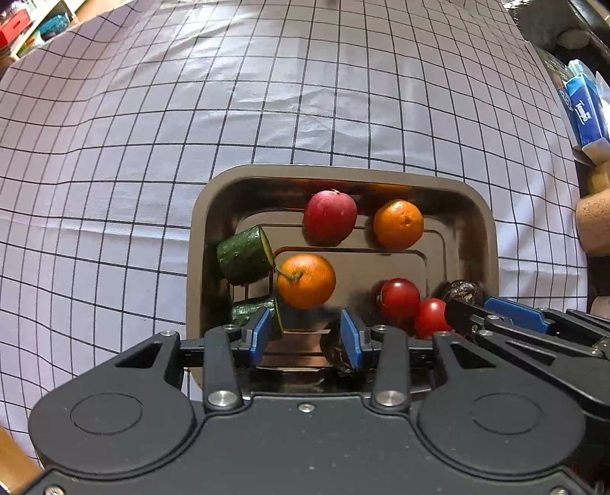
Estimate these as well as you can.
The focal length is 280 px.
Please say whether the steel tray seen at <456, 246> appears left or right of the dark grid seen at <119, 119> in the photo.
right

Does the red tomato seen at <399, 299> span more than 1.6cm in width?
yes

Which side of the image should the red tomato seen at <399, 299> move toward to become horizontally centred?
left

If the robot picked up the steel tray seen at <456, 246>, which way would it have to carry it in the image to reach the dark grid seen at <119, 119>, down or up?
up

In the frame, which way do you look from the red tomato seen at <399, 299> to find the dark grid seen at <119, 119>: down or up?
up

